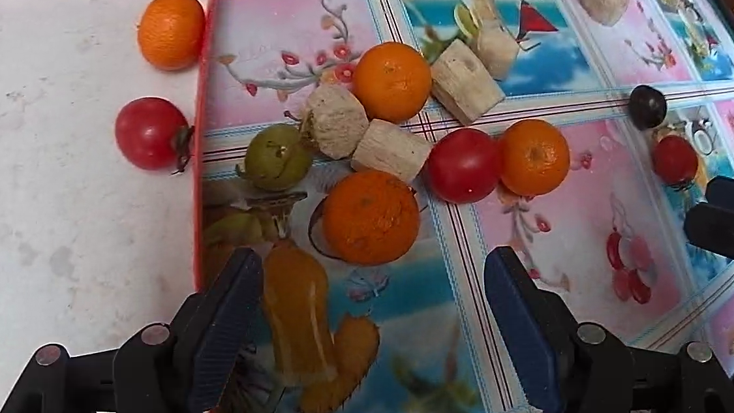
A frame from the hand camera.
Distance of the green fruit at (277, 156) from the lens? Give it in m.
Depth: 0.148 m.

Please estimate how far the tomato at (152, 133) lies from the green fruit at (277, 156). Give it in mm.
I'd say 50 mm.

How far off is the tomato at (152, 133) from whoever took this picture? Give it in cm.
The depth is 13.5 cm.

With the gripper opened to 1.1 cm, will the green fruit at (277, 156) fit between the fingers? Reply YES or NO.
NO

